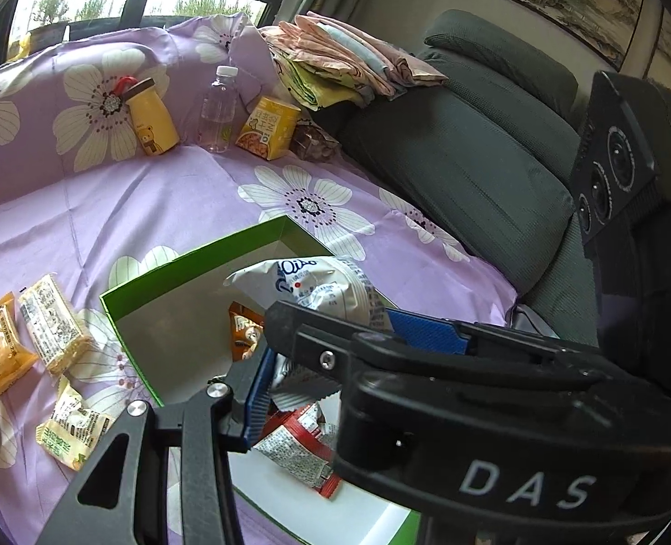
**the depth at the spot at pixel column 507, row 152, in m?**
0.593 metres

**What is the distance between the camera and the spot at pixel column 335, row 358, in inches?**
2.8 inches

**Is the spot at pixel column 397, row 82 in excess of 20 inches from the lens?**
yep

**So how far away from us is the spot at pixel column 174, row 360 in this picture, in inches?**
8.2 inches

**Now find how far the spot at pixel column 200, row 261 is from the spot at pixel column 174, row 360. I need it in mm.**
92 millimetres

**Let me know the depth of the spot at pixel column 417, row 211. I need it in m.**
0.642 metres

